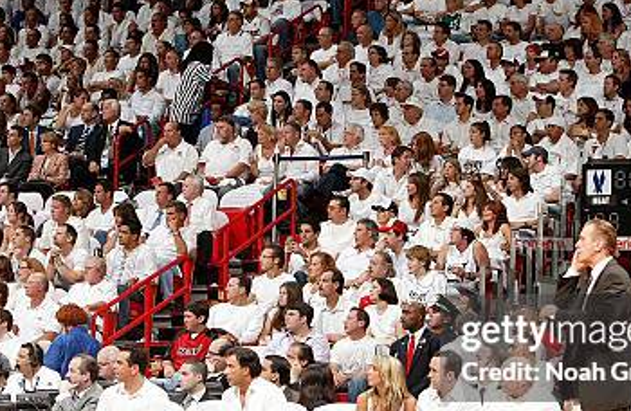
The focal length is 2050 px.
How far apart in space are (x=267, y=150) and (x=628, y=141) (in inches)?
156

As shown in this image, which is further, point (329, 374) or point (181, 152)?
point (181, 152)

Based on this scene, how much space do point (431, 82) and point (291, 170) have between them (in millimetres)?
2256

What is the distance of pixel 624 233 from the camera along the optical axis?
60.6 feet

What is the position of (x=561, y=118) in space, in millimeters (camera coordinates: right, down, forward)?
(2622, -932, 21809)

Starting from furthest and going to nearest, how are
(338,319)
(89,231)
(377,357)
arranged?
(89,231)
(338,319)
(377,357)

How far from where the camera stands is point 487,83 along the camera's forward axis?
22306 mm

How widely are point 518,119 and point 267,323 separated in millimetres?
5173

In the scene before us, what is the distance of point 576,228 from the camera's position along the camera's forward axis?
754 inches

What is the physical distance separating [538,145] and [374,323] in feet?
13.9

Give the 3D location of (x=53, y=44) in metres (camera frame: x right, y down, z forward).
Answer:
(-3.52, -2.17, 27.60)

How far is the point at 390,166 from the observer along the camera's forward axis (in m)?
21.0

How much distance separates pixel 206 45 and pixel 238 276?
21.3 ft

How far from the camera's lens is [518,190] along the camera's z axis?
19371 millimetres

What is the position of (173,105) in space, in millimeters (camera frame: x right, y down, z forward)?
(-1681, -1189, 24380)

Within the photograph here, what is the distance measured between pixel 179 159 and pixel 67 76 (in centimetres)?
358

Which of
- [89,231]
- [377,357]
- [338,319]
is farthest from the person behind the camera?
[89,231]

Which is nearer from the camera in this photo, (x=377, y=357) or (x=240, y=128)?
(x=377, y=357)

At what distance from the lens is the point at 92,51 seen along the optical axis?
26200 millimetres

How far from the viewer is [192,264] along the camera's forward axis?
2057cm

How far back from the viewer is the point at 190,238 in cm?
2083

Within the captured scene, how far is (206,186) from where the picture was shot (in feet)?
71.5

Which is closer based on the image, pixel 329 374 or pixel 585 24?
pixel 329 374
